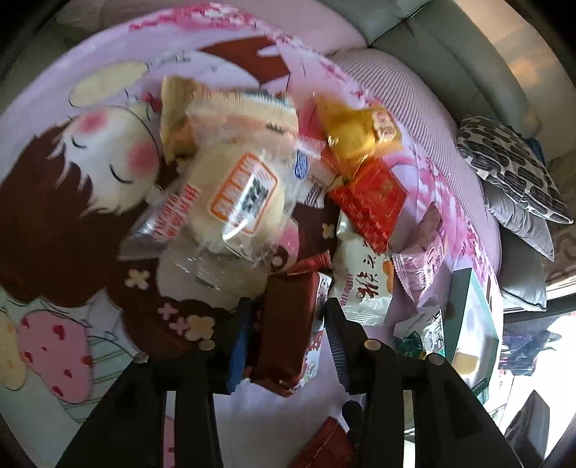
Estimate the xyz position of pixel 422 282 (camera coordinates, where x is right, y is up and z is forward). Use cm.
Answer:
(11.7, -3.0, 16.4)

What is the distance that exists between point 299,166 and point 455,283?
10.55 inches

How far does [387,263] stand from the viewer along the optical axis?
16.1 centimetres

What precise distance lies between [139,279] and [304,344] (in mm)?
93

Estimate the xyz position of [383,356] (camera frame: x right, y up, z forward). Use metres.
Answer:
(0.035, -0.040, 0.069)

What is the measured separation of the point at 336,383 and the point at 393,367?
0.10 metres

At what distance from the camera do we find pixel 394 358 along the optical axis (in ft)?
0.22

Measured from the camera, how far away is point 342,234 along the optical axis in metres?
0.16

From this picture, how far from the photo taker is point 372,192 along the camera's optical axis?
171 millimetres

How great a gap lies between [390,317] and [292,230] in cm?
11.7

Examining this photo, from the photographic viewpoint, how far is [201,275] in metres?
0.12

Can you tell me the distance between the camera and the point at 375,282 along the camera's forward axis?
14.9 centimetres

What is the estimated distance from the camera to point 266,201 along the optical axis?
0.09m

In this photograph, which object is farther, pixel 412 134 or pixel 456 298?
pixel 412 134

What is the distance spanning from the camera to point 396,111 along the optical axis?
11.75 inches

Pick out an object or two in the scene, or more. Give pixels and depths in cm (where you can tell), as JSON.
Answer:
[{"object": "spotted pillow", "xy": [511, 169]}, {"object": "dark brown foil-wrapped bar", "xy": [284, 334], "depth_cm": 9.6}]

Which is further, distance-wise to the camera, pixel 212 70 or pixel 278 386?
pixel 212 70

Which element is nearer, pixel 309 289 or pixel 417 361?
pixel 417 361
